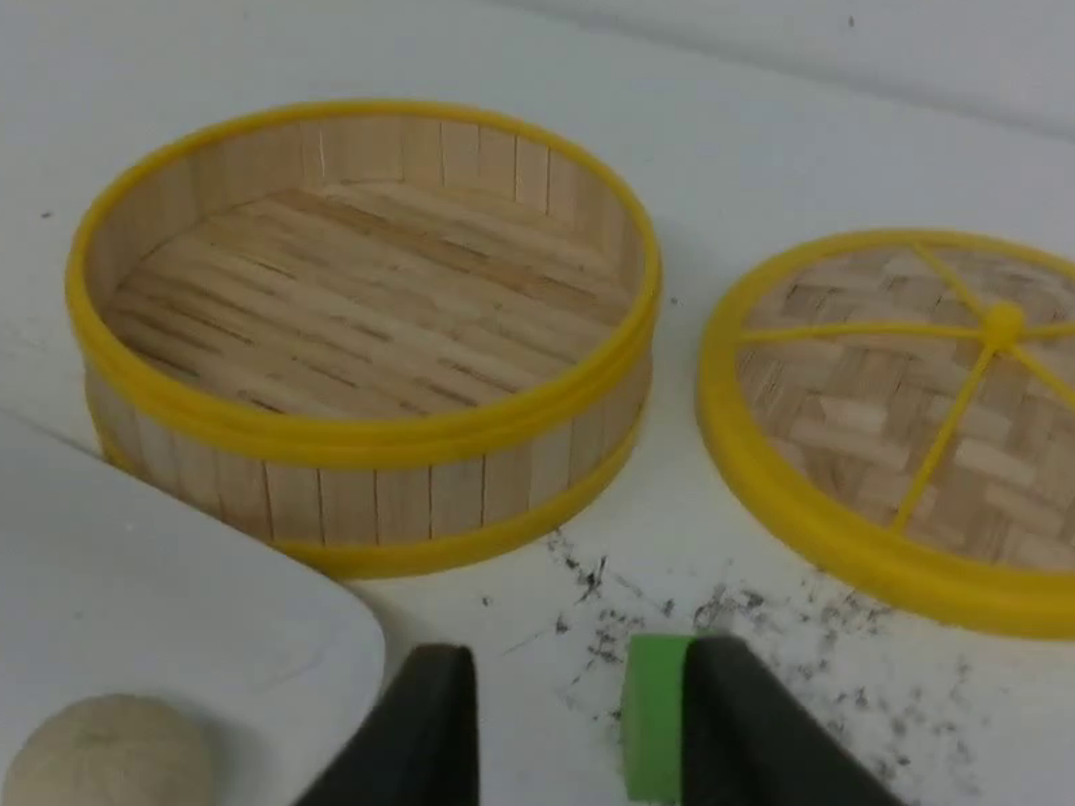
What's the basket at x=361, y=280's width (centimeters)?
19.6 centimeters.
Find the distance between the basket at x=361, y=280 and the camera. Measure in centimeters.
50.8 centimeters.
